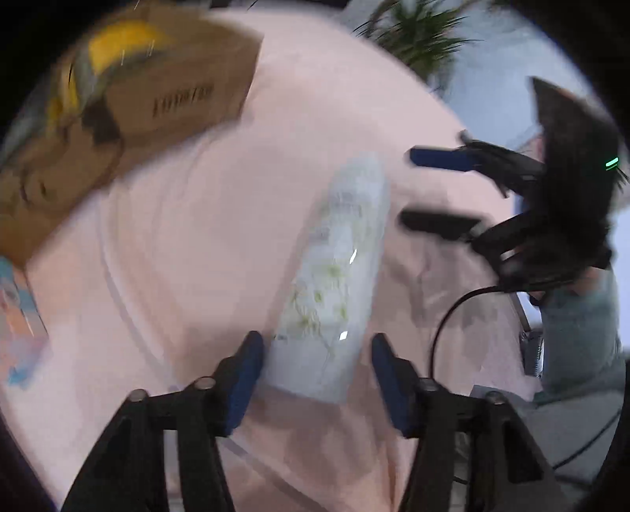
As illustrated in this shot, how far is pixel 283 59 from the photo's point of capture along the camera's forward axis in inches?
10.20

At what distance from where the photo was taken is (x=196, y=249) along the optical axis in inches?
5.70

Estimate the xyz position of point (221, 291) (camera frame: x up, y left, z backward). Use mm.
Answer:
(-16, 59, -143)

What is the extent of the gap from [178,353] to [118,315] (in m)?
0.047

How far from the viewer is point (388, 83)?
0.350 meters

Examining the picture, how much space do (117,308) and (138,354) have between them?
32mm

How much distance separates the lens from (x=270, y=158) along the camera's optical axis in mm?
189

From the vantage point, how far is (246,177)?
175mm

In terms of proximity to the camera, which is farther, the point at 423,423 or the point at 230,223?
the point at 230,223

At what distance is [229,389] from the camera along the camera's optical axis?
0.071 m

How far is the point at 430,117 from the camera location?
14.24 inches

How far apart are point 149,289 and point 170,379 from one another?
5.7 centimetres

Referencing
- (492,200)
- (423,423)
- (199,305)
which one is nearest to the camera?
(423,423)

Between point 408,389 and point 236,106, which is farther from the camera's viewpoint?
point 236,106

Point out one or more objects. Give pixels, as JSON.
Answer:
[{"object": "bottle", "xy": [335, 276]}]

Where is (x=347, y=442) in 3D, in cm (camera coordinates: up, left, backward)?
(-12.4, -2.2, -13.7)

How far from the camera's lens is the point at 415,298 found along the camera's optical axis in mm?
203
